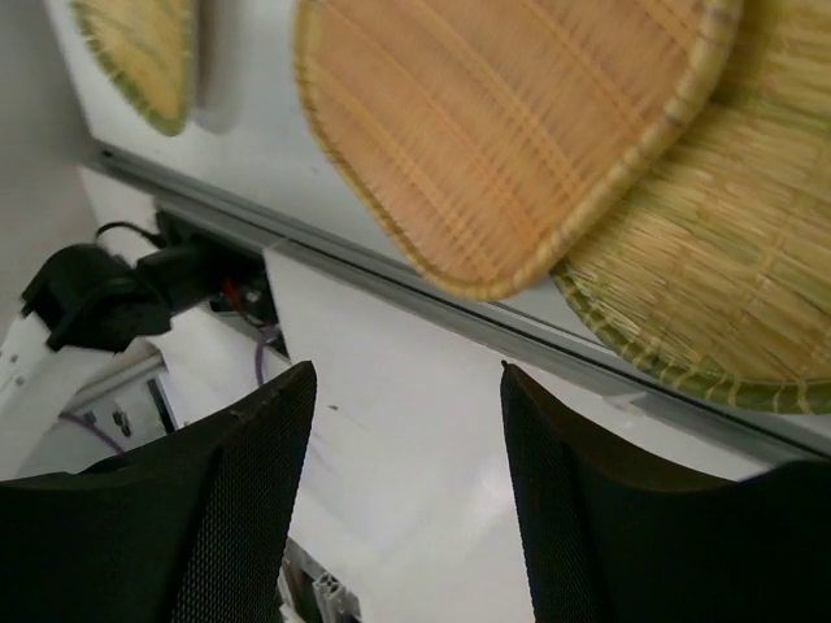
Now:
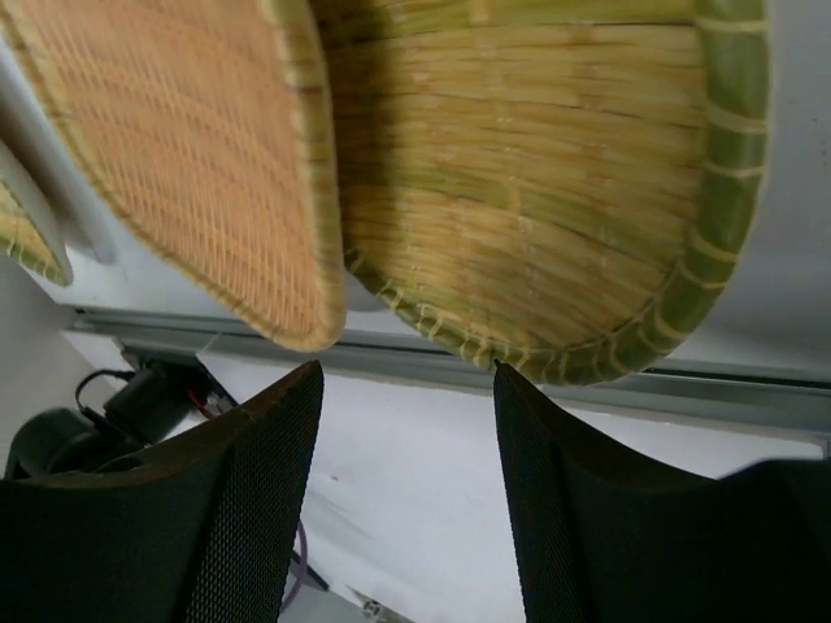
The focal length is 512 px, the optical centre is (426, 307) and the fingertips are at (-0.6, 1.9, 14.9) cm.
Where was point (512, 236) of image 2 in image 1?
[739, 286]
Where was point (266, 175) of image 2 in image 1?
[526, 148]
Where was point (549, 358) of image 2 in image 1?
[718, 381]
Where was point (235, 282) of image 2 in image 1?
[405, 212]
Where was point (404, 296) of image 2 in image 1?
[581, 288]
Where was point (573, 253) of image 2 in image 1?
[800, 318]
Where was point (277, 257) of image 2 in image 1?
[474, 211]
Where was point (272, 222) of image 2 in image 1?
[493, 183]
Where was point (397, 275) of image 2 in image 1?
[585, 270]
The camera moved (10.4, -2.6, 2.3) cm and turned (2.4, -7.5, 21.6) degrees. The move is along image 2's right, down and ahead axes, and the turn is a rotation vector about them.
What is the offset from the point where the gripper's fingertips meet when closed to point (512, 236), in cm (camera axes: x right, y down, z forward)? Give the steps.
In image 1: (739, 286)
Lens distortion: small
Without the rotation = (739, 286) rotated by (-2.4, 7.5, -21.6) degrees = (806, 169)
Parallax in x = 806 - 512 = 294 px
Pixels from centre = 806 - 426 = 380 px
Depth = (focal length × move right - pixels from centre × move ahead) / parallax = (512 × 10.4 - 380 × 2.3) / 294 = (5324.8 - 874) / 294 = 4450.8 / 294 = 15.1 cm
Right of the camera = (x - centre x) × depth / focal length = (512 - 426) × 15.1 / 512 = 2.5 cm
Down from the camera = (y - centre y) × depth / focal length = (236 - 307) × 15.1 / 512 = -2.1 cm
Offset = (right, down, depth) - fingertips = (2.5, -2.1, 15.1) - (-0.6, 1.9, 14.9) = (3.1, -4.0, 0.2) cm
Is that point where the fingertips would close? no
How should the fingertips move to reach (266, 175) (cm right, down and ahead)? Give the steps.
In image 1: (526, 148)
Lens distortion: small
Without the rotation = (526, 148) rotated by (-2.4, 7.5, -21.6) degrees = (531, 129)
Parallax in x = 531 - 266 = 265 px
Pixels from centre = 531 - 426 = 105 px
Depth = (focal length × move right - pixels from centre × move ahead) / parallax = (512 × 10.4 - 105 × 2.3) / 265 = (5324.8 - 241.5) / 265 = 5083.3 / 265 = 19.2 cm
Right of the camera = (x - centre x) × depth / focal length = (266 - 426) × 19.2 / 512 = -6.0 cm
Down from the camera = (y - centre y) × depth / focal length = (175 - 307) × 19.2 / 512 = -5.0 cm
Offset = (right, down, depth) - fingertips = (-6.0, -5.0, 19.2) - (-0.6, 1.9, 14.9) = (-5.4, -6.9, 4.3) cm
Is that point where the fingertips would close? no
